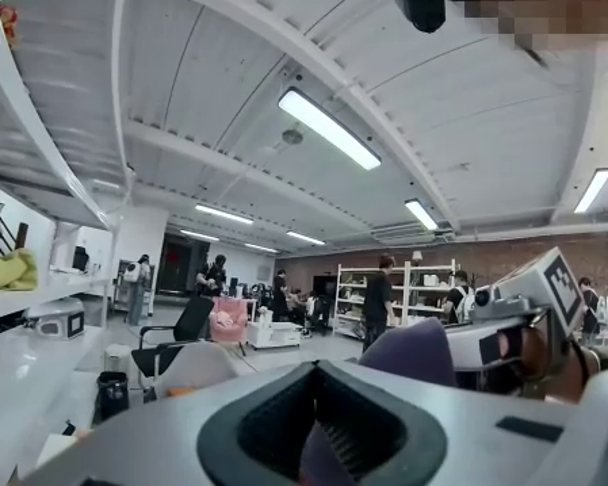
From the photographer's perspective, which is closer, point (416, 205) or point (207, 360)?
point (207, 360)

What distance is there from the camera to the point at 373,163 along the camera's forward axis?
206.8 centimetres

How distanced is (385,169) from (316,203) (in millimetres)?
1440

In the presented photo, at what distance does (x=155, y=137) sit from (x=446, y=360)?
126.41 inches

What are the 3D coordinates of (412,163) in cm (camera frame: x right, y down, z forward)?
(124.0, -94.7, 215.3)

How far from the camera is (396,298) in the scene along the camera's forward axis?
13.979 feet

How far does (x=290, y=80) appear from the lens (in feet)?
5.285

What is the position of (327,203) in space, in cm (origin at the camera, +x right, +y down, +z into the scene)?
(44.6, -77.1, 397.0)

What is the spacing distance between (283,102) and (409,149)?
150.6cm

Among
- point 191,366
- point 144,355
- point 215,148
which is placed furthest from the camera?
point 215,148

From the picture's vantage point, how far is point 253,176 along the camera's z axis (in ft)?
10.011

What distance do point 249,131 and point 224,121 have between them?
1.077ft

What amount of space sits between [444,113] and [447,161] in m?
0.815

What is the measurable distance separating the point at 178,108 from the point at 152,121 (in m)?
0.500

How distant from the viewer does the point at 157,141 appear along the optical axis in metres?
2.197

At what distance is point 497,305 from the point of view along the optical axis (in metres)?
0.147

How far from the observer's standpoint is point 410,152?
6.977 ft

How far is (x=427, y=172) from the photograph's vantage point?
2.463 metres

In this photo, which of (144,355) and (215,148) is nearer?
(144,355)

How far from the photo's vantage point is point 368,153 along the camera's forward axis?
192.9cm

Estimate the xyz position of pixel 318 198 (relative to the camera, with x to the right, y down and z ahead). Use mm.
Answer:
(279, -850, 3851)

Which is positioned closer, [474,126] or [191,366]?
[191,366]

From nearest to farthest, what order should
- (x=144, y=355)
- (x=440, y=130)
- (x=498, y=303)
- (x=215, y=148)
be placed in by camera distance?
1. (x=498, y=303)
2. (x=144, y=355)
3. (x=440, y=130)
4. (x=215, y=148)
